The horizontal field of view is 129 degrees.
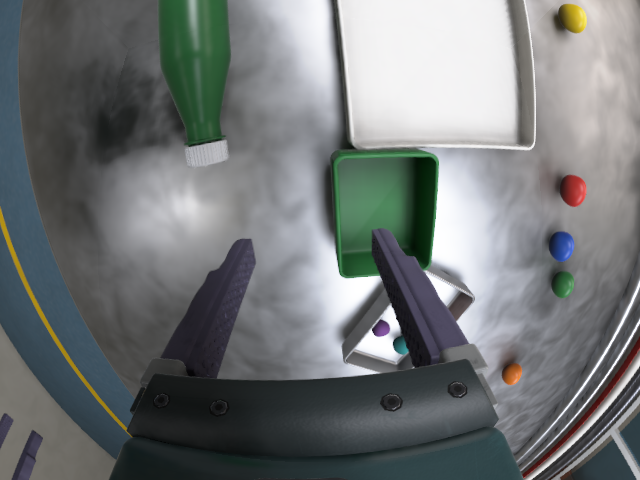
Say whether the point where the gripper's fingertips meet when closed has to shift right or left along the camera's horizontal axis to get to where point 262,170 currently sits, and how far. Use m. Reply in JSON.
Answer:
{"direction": "left", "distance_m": 0.045}

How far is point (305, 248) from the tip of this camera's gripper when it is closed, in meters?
0.100

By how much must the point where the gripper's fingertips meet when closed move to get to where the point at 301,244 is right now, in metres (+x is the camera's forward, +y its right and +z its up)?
(0.098, -0.013, 0.000)

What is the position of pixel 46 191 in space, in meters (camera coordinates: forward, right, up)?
(0.229, -0.336, 0.060)

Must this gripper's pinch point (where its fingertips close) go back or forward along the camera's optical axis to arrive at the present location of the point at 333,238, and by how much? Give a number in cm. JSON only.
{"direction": "forward", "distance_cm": 9.6}

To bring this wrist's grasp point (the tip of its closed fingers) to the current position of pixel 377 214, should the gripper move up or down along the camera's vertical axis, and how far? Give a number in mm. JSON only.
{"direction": "up", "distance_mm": 27}

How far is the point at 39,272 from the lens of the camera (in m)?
1.299

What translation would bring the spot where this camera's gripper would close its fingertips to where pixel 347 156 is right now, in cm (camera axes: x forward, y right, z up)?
(2.3, 2.4, 6.2)

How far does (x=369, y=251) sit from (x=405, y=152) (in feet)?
0.342

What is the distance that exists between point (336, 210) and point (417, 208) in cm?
8.6

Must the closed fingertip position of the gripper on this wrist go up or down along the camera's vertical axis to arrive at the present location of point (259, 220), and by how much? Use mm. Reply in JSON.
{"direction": "up", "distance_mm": 22}

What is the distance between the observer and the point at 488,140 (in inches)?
8.72

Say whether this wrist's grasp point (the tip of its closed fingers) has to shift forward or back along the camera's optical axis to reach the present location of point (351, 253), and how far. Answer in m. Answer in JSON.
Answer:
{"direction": "forward", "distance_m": 0.097}

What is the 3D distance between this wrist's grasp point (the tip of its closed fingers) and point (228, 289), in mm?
65

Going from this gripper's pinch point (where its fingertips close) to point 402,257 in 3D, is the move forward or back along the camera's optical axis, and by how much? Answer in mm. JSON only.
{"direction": "back", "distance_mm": 40}

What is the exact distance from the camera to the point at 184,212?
0.817 feet

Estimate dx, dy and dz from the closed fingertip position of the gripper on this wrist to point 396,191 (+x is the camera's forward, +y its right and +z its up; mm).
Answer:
(75, 73, 47)

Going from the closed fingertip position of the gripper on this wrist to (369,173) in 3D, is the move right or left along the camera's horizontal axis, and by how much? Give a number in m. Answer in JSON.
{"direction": "right", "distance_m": 0.047}

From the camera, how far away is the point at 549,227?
265 mm

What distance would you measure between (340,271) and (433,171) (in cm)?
10.8
